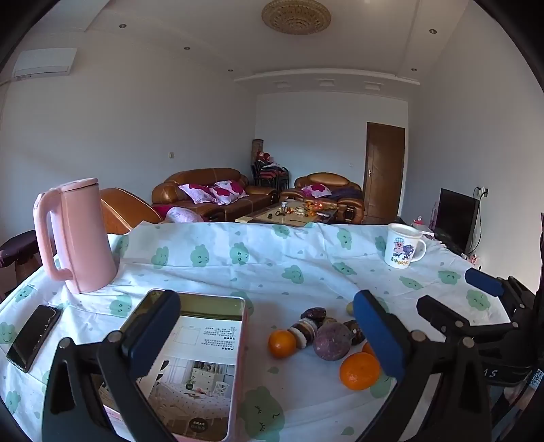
Please give distance of the point at (139, 140) from the point at (130, 294). In meters, please.
Answer: 2.6 m
the depth at the point at (275, 172)? In meters, please.
Answer: 4.2 m
The point at (130, 294) and the point at (139, 140): how much farther off is the second one? In meters, please.
Answer: 1.8 m
Work out how much farther the point at (180, 118) lies from the camera than the point at (307, 215) does. In meters, please.
Answer: 0.5 m
Using depth, how far is the point at (180, 118) from the point at (413, 108)? In meters, please.
Answer: 4.3 m
I'd like the distance from the camera to the point at (416, 169). In meters, please.
Answer: 3.0 m
